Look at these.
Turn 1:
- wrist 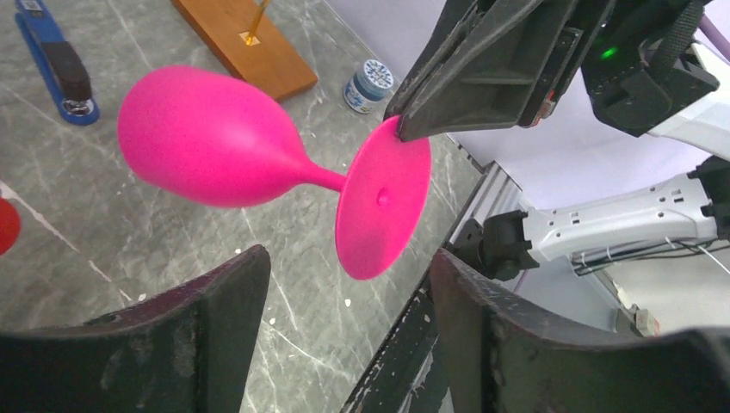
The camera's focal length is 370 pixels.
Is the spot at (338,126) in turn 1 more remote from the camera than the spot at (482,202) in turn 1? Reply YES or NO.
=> NO
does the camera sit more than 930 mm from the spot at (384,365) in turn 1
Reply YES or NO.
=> NO
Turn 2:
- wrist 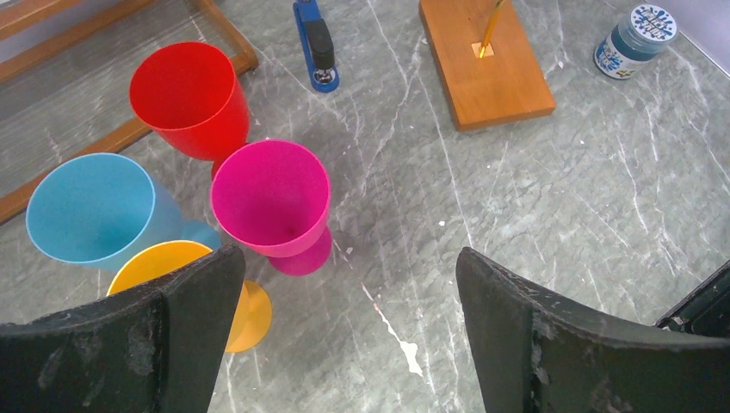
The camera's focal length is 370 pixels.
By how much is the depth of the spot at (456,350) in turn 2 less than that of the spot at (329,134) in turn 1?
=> 214 mm
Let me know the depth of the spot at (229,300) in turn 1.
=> approx. 104 mm
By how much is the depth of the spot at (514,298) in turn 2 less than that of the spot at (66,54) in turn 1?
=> 295 mm
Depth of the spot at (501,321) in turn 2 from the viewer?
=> approx. 101 mm
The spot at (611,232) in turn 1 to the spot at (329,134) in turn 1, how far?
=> approx. 420 mm
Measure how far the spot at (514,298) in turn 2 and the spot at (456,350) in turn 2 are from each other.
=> approx. 330 mm
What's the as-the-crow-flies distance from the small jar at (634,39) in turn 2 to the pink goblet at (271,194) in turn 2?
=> approx. 482 mm
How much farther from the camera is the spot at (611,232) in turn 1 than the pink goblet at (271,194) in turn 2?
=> 112 mm
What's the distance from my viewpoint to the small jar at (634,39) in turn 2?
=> approx. 459 mm
